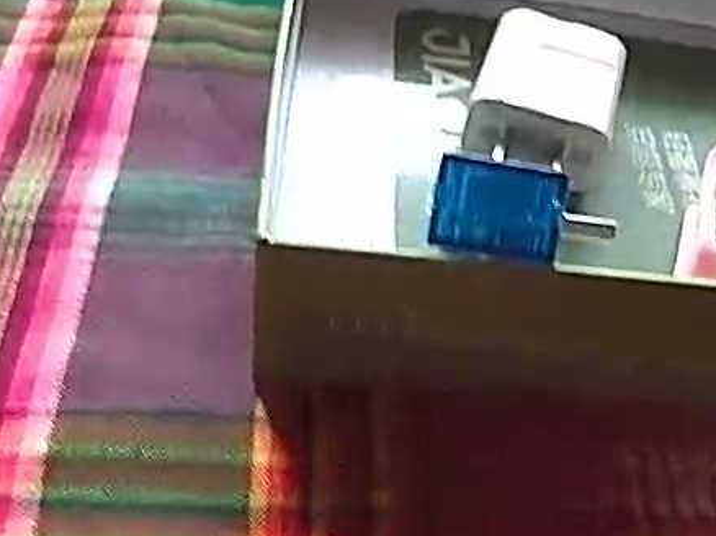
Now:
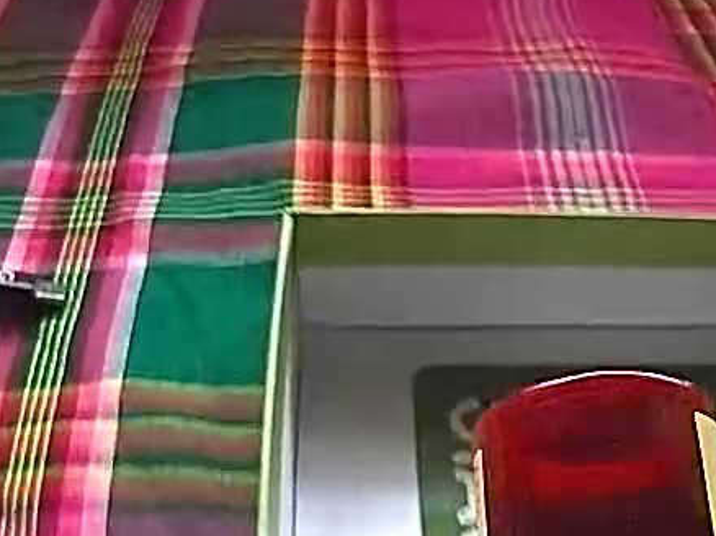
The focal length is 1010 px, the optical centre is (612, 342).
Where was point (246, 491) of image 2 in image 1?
[259, 63]
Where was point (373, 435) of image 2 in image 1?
[362, 40]
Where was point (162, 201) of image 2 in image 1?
out of view
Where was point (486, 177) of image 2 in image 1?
out of view
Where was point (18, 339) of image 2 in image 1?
out of view
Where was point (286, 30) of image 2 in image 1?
out of view
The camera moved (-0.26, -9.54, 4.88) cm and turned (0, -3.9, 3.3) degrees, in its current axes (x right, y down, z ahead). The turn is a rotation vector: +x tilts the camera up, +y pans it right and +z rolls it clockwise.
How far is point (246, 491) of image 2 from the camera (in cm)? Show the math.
Match in image 1: (259, 63)
Lens distortion: too large to triangulate
Estimated depth ≈ 19.2 cm
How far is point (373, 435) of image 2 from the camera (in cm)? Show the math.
Match in image 1: (362, 40)
Lens distortion: too large to triangulate
Estimated depth ≈ 20.7 cm
